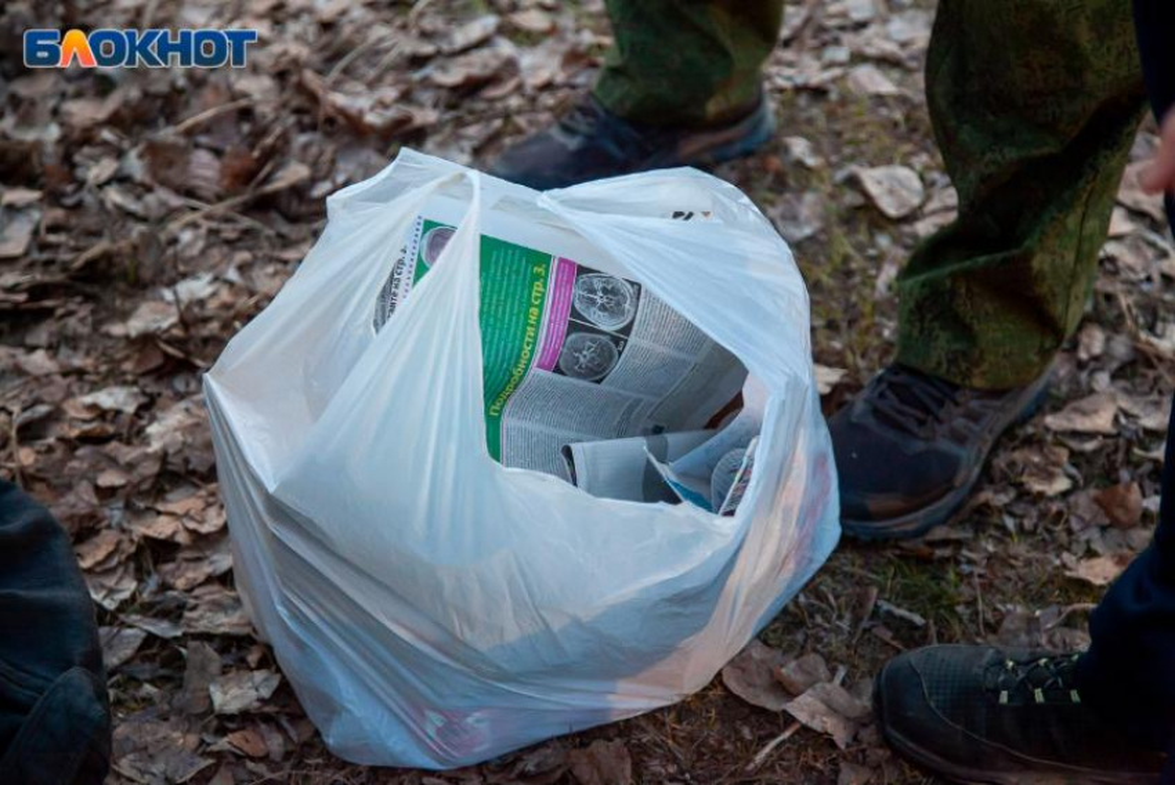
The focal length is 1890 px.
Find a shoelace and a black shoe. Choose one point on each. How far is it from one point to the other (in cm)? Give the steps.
Shoelace: at (913, 400), depth ≈ 153.1 cm
Black shoe: at (622, 147), depth ≈ 180.9 cm
Gap in the image plane ≈ 33.4 cm
Depth gap = 180.9 − 153.1 = 27.8 cm
Straight-line distance = √(gap in the image plane² + depth gap²) = √(33.4² + 27.8²) = 43.5 cm
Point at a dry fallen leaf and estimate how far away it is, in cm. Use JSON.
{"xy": [473, 68], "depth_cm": 199.8}
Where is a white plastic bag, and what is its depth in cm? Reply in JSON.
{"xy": [476, 538], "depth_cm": 124.4}
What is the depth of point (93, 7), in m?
2.060
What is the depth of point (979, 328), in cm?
148.5
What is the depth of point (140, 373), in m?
1.639
